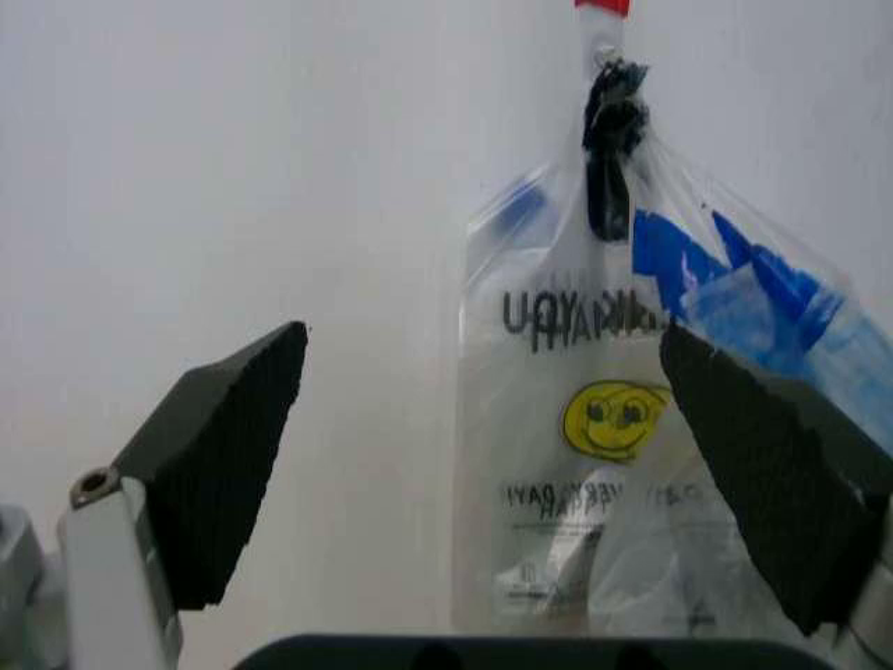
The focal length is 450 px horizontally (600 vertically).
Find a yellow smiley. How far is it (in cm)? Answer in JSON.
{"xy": [611, 418], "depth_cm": 44.9}
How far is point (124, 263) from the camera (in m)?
0.416
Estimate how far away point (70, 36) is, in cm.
38.9
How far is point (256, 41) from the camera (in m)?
0.408
